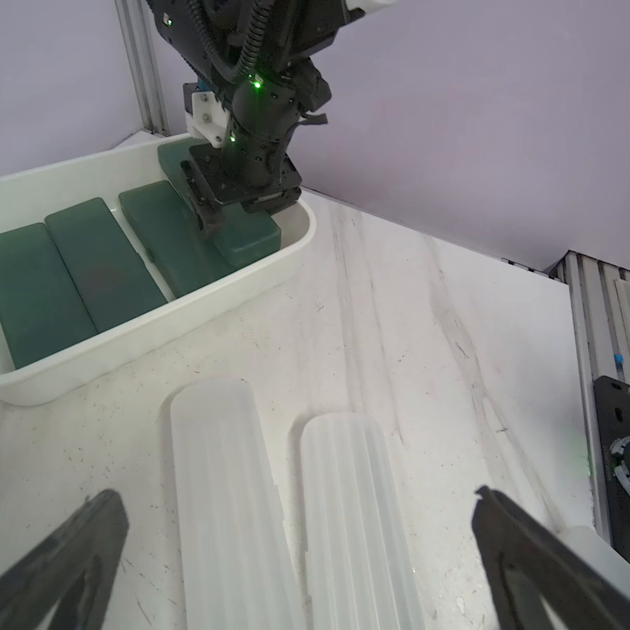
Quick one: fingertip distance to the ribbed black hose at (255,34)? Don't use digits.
Ten inches
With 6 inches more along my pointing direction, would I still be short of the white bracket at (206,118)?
Yes
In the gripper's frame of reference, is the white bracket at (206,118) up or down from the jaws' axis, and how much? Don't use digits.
Up by three inches
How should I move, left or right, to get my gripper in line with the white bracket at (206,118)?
Left
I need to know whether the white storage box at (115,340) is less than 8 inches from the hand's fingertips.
No
